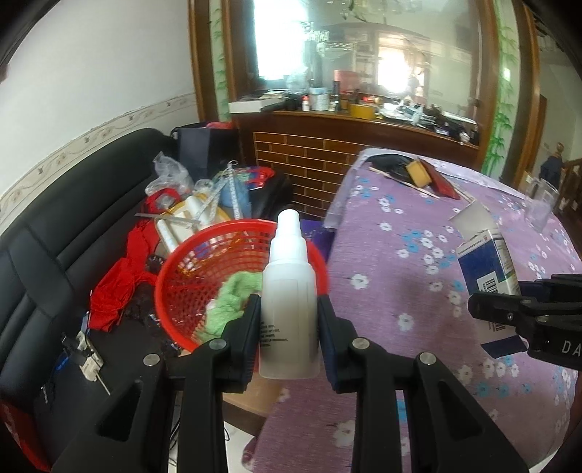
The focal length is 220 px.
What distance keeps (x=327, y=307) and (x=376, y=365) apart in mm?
45

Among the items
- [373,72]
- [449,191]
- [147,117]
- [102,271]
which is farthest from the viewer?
[147,117]

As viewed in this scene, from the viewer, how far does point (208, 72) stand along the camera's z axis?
0.98 meters

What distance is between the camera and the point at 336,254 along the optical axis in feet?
1.07

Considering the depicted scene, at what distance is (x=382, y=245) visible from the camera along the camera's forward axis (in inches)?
13.05

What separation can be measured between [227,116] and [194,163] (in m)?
0.48

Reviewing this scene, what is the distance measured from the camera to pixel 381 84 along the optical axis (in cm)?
77.9

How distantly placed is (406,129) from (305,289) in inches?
35.38

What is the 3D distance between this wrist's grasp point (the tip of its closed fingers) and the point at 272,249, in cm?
3.3

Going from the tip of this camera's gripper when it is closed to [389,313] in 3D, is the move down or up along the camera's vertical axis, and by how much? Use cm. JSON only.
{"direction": "down", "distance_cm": 5.0}

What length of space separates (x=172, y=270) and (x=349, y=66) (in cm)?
111.2

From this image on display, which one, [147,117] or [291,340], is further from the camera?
[147,117]

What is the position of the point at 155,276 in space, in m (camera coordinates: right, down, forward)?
(-0.474, 0.116, 0.684)

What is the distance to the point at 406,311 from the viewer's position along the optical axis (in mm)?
242

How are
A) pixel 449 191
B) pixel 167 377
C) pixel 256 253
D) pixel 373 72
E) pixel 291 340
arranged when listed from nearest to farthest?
pixel 167 377
pixel 291 340
pixel 256 253
pixel 449 191
pixel 373 72

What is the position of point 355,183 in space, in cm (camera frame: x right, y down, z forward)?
(15.6, -14.1, 49.7)

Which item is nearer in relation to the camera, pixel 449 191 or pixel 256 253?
pixel 256 253

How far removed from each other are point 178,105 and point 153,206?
85.4 centimetres

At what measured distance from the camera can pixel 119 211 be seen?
76.1cm

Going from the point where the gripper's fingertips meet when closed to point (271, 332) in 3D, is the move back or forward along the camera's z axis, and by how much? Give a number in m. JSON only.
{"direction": "back", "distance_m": 0.033}

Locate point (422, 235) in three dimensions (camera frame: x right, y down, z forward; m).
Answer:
(0.237, -0.013, 0.349)

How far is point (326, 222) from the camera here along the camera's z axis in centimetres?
74.1

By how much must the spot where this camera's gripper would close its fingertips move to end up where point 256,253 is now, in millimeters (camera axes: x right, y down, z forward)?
(-51, -19, 217)

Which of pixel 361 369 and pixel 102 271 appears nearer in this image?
pixel 361 369

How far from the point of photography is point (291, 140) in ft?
3.21

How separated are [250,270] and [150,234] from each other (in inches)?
25.73

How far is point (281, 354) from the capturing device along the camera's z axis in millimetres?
93
